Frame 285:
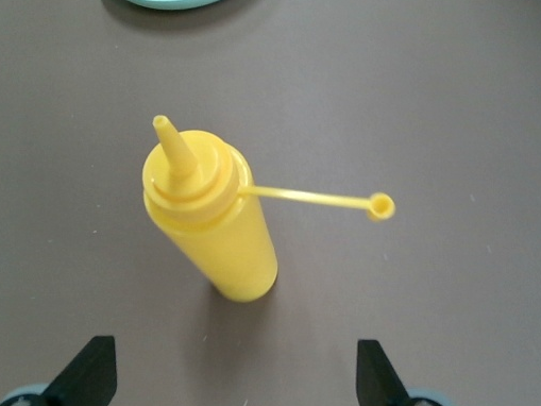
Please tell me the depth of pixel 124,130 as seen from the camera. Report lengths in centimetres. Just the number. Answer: 36.0
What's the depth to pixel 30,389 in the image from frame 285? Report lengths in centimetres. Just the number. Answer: 27.0
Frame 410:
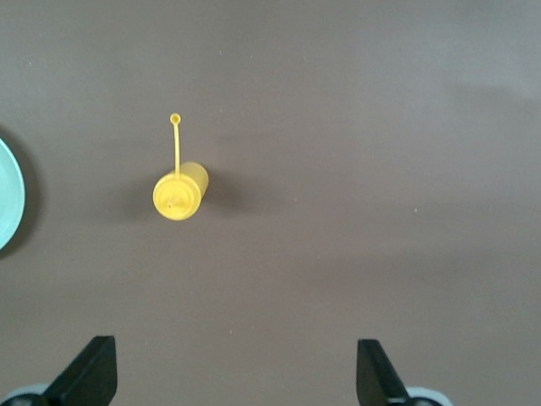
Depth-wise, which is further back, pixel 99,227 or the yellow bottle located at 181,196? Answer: pixel 99,227
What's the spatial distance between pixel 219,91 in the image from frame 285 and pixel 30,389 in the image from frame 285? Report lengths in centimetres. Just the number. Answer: 27.0
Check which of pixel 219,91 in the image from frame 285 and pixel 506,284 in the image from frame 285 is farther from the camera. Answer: pixel 219,91 in the image from frame 285
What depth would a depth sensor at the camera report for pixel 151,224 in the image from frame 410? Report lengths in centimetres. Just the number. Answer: 55.3
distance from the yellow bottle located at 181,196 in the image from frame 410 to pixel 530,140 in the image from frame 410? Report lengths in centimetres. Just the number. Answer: 49.1
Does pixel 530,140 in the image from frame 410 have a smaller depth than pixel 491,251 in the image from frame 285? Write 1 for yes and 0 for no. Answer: 0
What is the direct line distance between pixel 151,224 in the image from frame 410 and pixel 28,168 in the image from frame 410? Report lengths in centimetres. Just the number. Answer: 17.2
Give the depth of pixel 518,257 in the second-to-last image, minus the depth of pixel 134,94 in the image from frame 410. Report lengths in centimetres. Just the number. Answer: -23.9
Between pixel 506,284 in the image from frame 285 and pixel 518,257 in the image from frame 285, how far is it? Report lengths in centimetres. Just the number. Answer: 2.2
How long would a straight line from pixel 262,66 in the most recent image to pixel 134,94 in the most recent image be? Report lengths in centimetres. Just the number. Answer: 16.7
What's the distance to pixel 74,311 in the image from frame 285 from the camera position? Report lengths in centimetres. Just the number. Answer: 29.6
